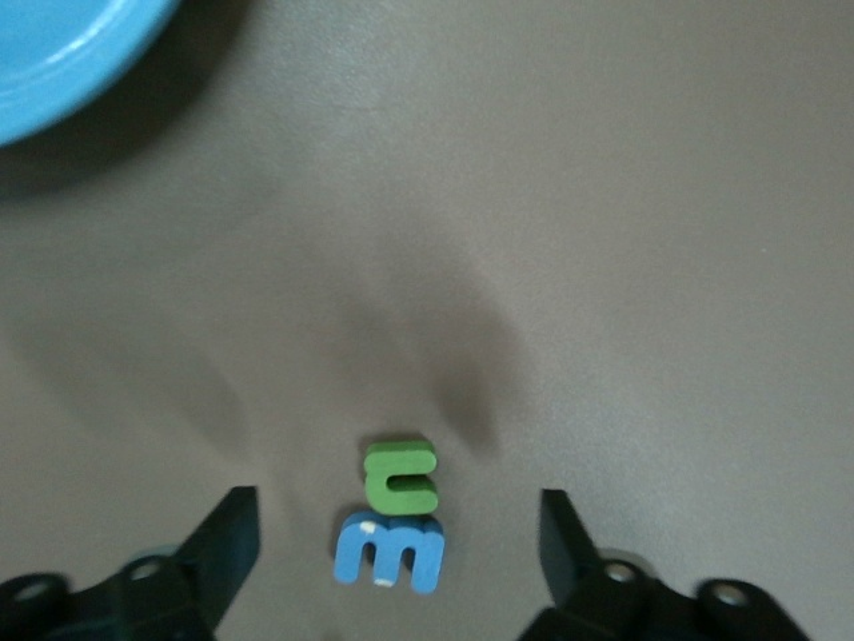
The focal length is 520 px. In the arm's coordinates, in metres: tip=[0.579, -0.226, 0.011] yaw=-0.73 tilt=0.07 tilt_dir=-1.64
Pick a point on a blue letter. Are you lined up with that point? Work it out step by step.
Blue letter: pixel (407, 533)
Going straight down, the gripper lands at: (399, 502)
Error right in the picture: about 0.002 m
Error up in the picture: about -0.011 m
Picture right, in the arm's axes = (cos(yaw), sin(yaw)) = (cos(-0.73), sin(-0.73)) = (0.745, -0.667)
Picture up, in the arm's axes = (-sin(yaw), cos(yaw)) = (0.667, 0.745)
Move = error right * picture right + error up * picture up = 0.002 * (0.745, -0.667) + (-0.011) * (0.667, 0.745) = (-0.006, -0.010) m
New position = tip + move = (0.579, -0.226) + (-0.006, -0.010) = (0.573, -0.236) m
Distance to move = sqrt((-0.006)^2 + (-0.010)^2) = 0.012 m
Lined up (within 0.02 m)? 0.012 < 0.02, so yes
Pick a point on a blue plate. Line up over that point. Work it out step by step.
Blue plate: pixel (67, 50)
Going straight down, the gripper lands at: (399, 502)
Error right in the picture: about -0.091 m
Error up in the picture: about 0.144 m
Picture right, in the arm's axes = (cos(yaw), sin(yaw)) = (cos(-0.73), sin(-0.73)) = (0.745, -0.667)
Picture up, in the arm's axes = (-sin(yaw), cos(yaw)) = (0.667, 0.745)
Move = error right * picture right + error up * picture up = -0.091 * (0.745, -0.667) + 0.144 * (0.667, 0.745) = (0.028, 0.168) m
New position = tip + move = (0.579, -0.226) + (0.028, 0.168) = (0.607, -0.058) m
Distance to move = sqrt(0.028^2 + 0.168^2) = 0.170 m
Lined up before moving (within 0.02 m)? 0.170 >= 0.02, so no
